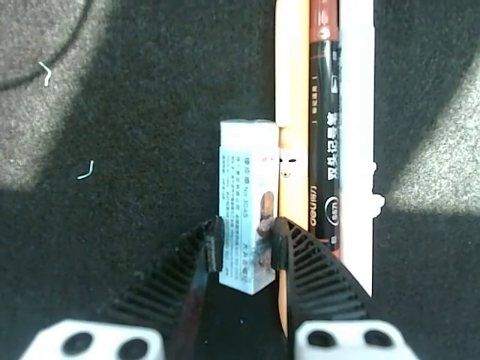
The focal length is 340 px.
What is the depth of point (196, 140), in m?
0.144
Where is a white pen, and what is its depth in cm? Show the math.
Location: (357, 28)
Opposite edges: (340, 147), (372, 147)
Apparent size = 372 - 340 = 32 px
Real size ≈ 1.3 cm
Distance from the camera = focal length * real size / apparent size = 340 * 1.3 / 32 = 13.8 cm
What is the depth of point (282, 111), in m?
0.139
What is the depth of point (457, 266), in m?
0.150
